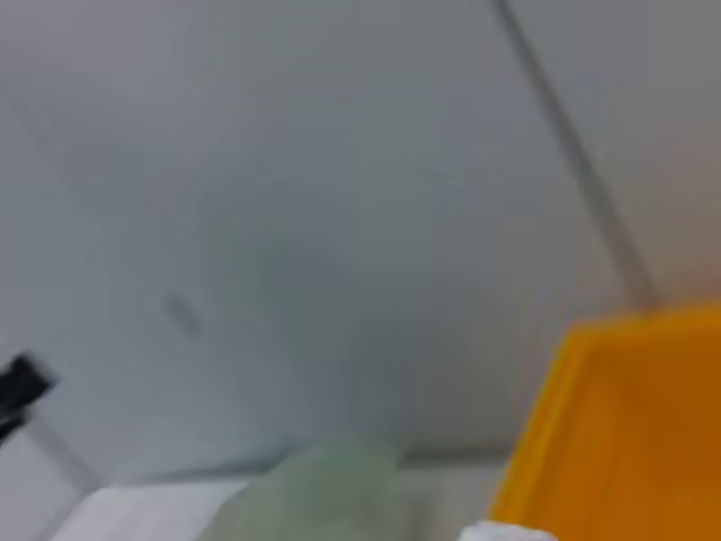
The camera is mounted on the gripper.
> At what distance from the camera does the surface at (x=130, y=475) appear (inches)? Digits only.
35.3
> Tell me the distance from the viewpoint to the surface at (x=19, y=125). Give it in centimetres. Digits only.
55.2
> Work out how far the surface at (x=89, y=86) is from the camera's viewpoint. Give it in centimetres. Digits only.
49.4
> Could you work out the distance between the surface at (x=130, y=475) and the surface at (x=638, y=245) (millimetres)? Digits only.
738
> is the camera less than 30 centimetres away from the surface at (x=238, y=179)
No
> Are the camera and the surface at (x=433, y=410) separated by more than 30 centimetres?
Yes
